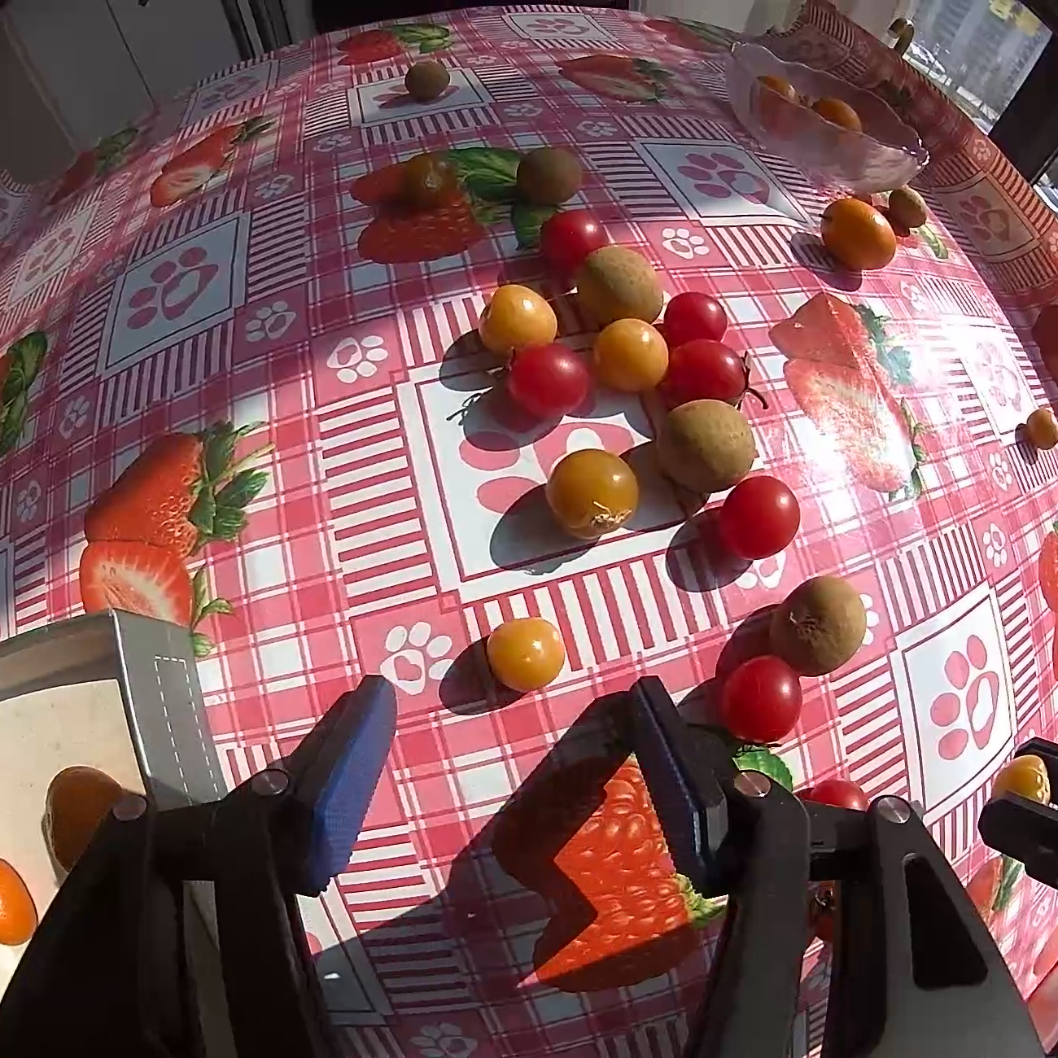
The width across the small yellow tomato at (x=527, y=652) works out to 2 cm.
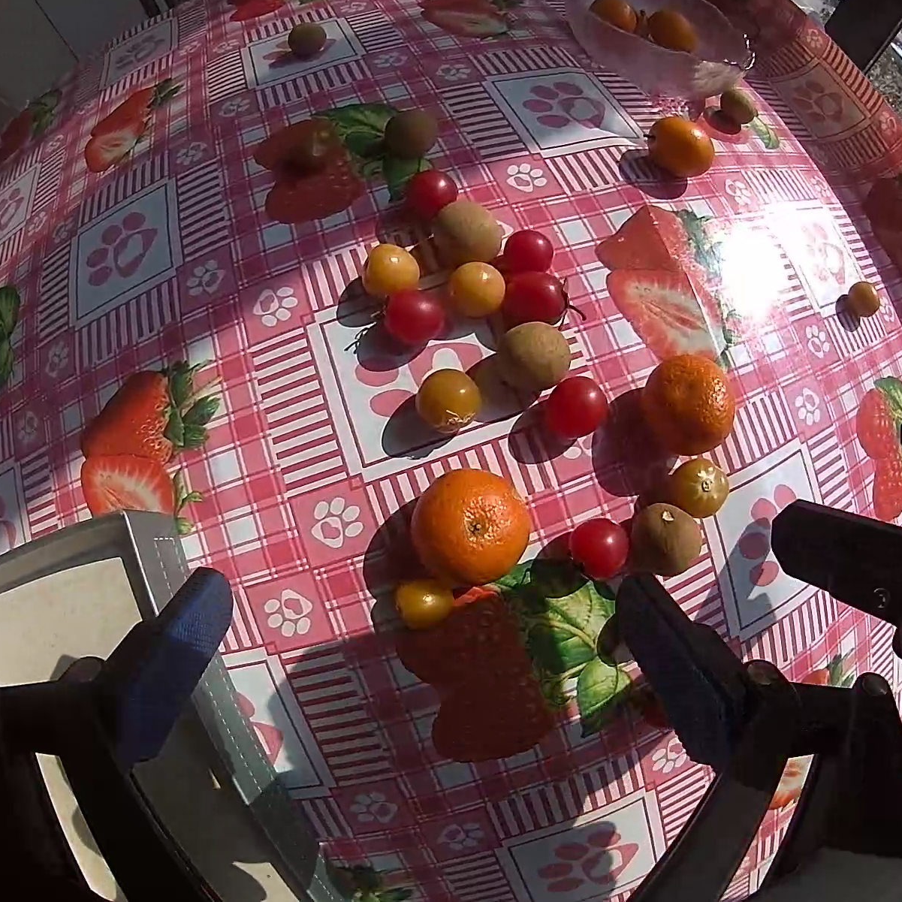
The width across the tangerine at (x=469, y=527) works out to 4 cm.
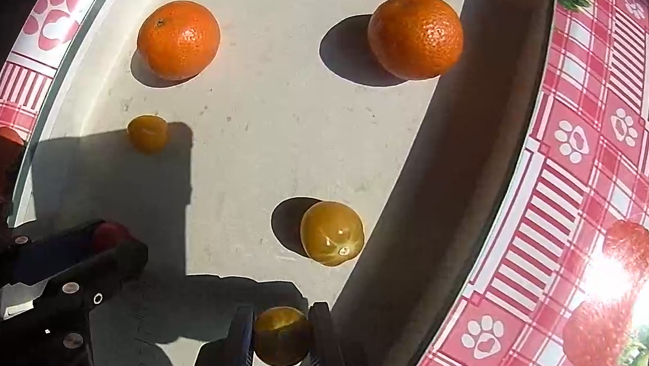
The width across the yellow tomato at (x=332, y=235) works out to 2 cm.
